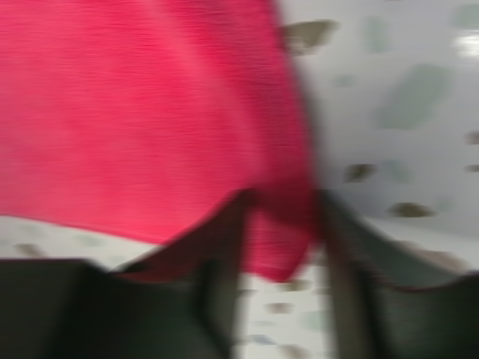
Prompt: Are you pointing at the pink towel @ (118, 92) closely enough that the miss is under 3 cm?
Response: nope

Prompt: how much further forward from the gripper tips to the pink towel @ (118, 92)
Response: approx. 3.2 cm

